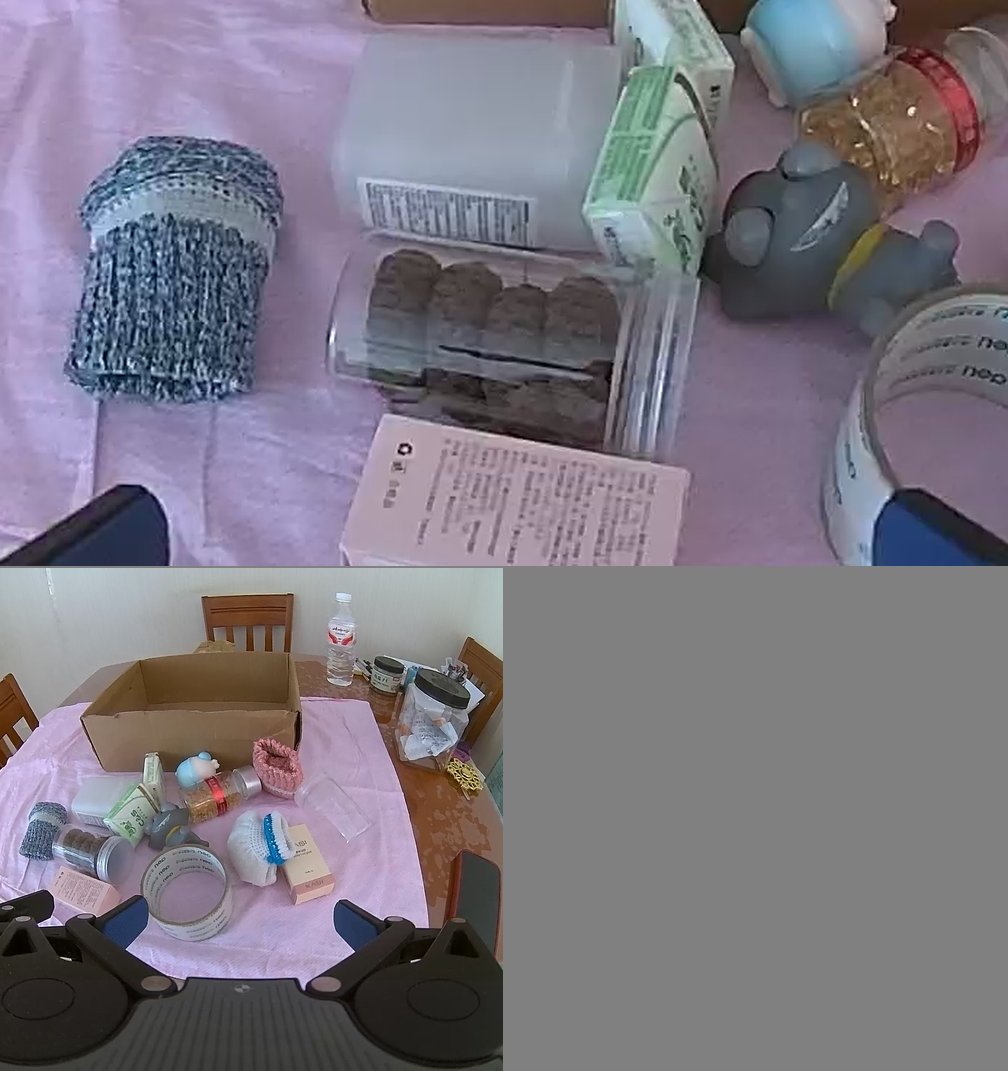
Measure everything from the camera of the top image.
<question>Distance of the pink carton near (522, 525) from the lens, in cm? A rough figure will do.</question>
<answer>Maybe 25 centimetres.</answer>
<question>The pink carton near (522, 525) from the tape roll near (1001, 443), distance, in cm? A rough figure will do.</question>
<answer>Just about 14 centimetres.</answer>
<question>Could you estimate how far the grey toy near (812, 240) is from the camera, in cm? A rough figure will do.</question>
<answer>29 centimetres.</answer>
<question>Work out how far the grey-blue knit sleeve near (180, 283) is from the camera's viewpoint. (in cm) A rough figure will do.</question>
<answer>29 centimetres or so.</answer>
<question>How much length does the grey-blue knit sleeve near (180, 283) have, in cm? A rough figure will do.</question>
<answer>Probably 8 centimetres.</answer>
